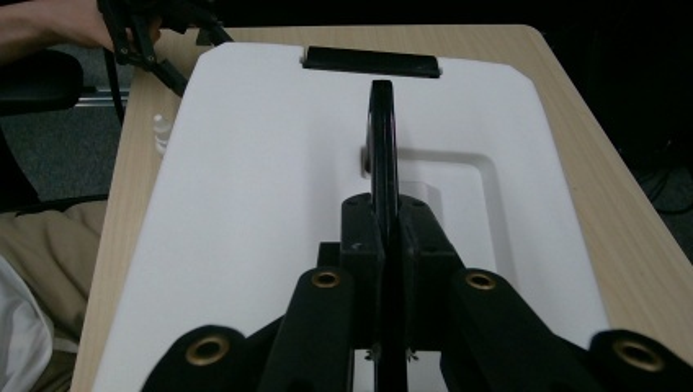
[request] Need depth of the lid at x=270, y=203 from the camera. Give it in millimeters. No need to be exact. Format: JSON
[reply] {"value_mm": 144}
[request] How far away from the viewer does the surface at x=339, y=98 sit (millimeters)? No need to be exact. Format: JSON
[reply] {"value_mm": 179}
[request] Could you estimate how far the surface at x=690, y=173 is from the camera (millimeters)? No need to be exact. Format: JSON
[reply] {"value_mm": 1387}
[request] How far back from the lens is the surface at x=659, y=209 (millimeters)? No need to be exact. Format: JSON
[reply] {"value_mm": 1299}
[request] In the actual world, the lid at x=270, y=203 is how far from the surface at x=669, y=324 (millimeters)? No need to be exact. Format: JSON
[reply] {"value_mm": 421}
